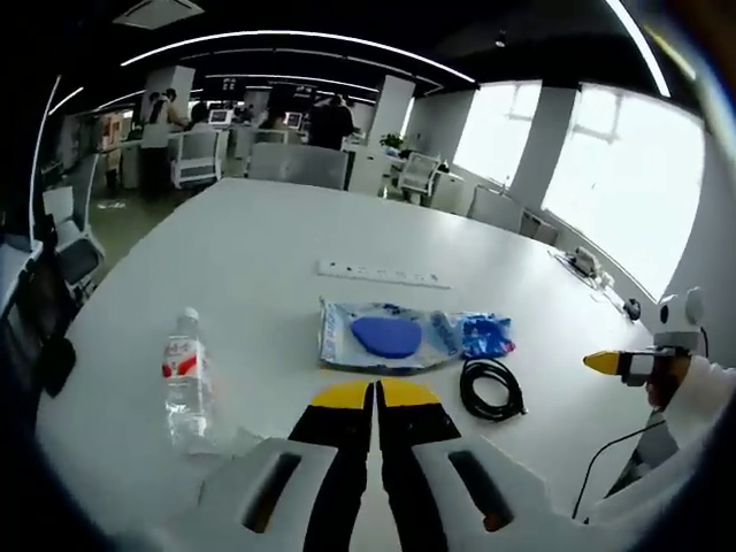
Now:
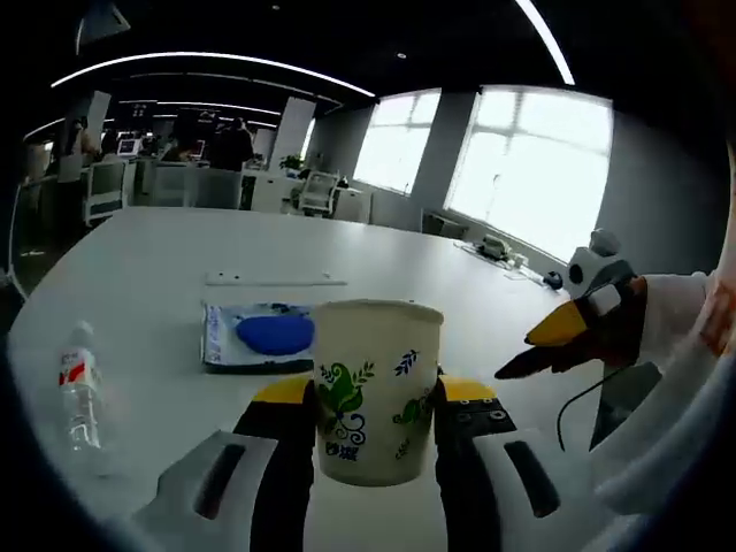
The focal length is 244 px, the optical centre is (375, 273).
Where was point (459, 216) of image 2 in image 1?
[555, 220]
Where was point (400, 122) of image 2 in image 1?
[501, 112]
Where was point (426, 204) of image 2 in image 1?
[525, 202]
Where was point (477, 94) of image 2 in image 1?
[578, 92]
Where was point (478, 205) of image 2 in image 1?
[574, 212]
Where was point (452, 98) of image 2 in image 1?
[553, 93]
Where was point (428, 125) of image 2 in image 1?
[529, 119]
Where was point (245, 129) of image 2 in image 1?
[345, 105]
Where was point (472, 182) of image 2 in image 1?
[570, 185]
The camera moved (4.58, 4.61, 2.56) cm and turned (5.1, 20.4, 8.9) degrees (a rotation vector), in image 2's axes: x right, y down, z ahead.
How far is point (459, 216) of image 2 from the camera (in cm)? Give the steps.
In image 1: (555, 220)
Lens distortion: too large to triangulate
Depth ≈ 259.7 cm
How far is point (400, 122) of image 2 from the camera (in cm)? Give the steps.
In image 1: (501, 112)
Lens distortion: too large to triangulate
Depth ≈ 344.1 cm
